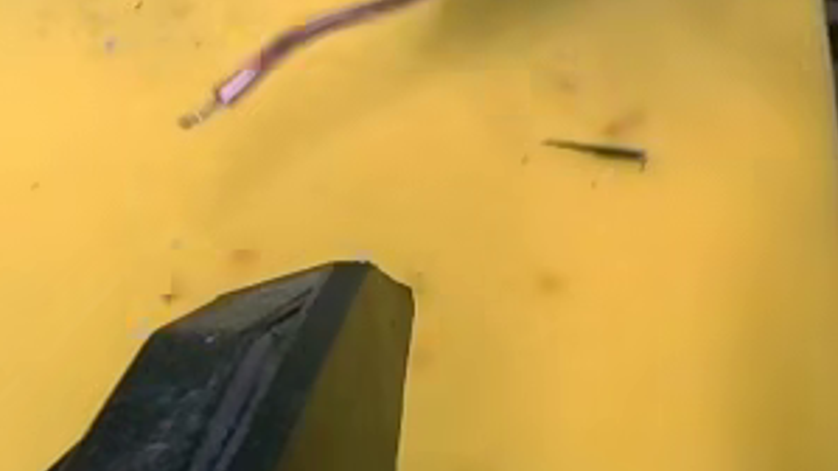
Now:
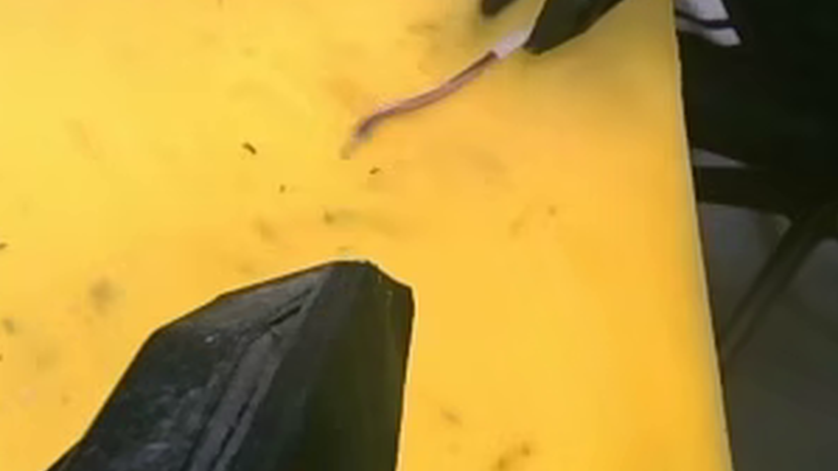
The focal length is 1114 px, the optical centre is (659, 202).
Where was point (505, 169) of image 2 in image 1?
out of view
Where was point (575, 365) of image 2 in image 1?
[688, 53]
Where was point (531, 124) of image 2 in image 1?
out of view
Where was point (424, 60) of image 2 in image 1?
out of view
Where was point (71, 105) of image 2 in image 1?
out of view
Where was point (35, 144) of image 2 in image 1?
out of view
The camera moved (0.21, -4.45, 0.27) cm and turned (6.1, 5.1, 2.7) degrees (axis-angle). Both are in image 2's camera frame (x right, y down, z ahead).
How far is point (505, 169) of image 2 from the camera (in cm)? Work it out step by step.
Same point in image 1: out of view, so can't triangulate
Depth ≈ 31.0 cm
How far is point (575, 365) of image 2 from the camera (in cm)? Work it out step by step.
Same point in image 1: (688, 53)
Lens distortion: small
Corrected for the turn = (688, 53) rotated by (-6.1, -5.1, -2.7) degrees = (585, 173)
Disparity in y = 173 - 365 = -192 px
Pixels from centre = 173 - 202 = -29 px
Depth = (focal length × move down - pixels from centre × move ahead) / disparity = (1114 × (-4.45) - (-29) × 0.27) / (-192) = (-4957.3 - (-7.83)) / (-192) = -4949.47 / (-192) = 25.8 cm
